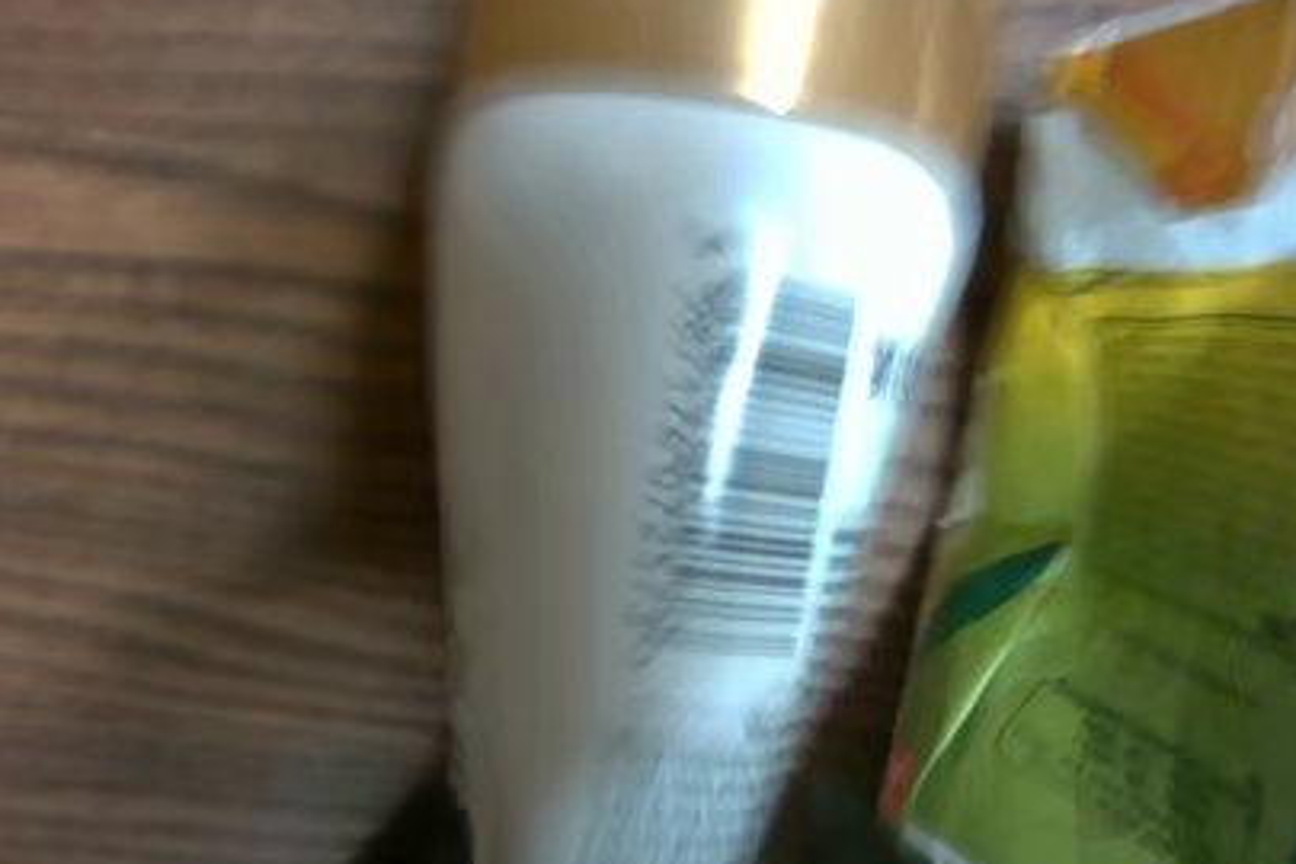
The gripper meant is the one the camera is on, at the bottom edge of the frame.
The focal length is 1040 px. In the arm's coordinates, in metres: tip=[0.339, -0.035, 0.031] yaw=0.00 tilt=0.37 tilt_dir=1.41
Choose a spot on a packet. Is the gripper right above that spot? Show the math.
Packet: at (1204, 763)
Spot straight below the gripper: (606, 835)
Offset right in the image ≈ 0.051 m
Offset up in the image ≈ 0.009 m
Image right, in the arm's axes = (cos(yaw), sin(yaw)) = (cos(0.00), sin(0.00)) = (1.000, 0.000)
Image up, in the arm's axes = (-sin(yaw), cos(yaw)) = (0.000, 1.000)
Move = offset right × image right + offset up × image up = 0.051 × (1.000, 0.000) + 0.009 × (0.000, 1.000) = (0.051, 0.009) m
Target = tip + move = (0.339, -0.035) + (0.051, 0.009) = (0.390, -0.026) m
Distance to move = √(0.051² + 0.009²) = 0.052 m
Lined up (within 0.02 m)? 0.052 ≥ 0.02, so no
